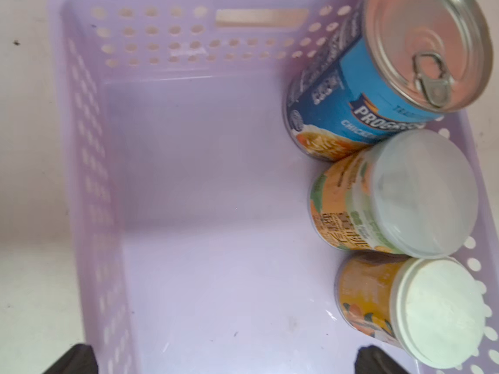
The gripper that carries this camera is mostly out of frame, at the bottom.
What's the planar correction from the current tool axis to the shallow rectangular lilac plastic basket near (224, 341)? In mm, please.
1 right / 106 down
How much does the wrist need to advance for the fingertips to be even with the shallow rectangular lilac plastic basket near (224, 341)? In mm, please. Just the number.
91
